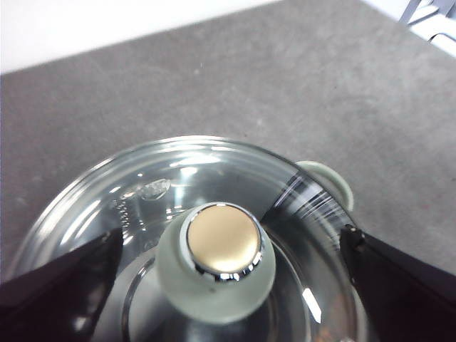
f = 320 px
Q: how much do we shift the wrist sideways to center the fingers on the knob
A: 0.8 cm to the left
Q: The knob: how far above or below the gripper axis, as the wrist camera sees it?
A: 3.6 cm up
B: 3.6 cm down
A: B: 3.6 cm down
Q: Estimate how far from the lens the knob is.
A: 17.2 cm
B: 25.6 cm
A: A: 17.2 cm
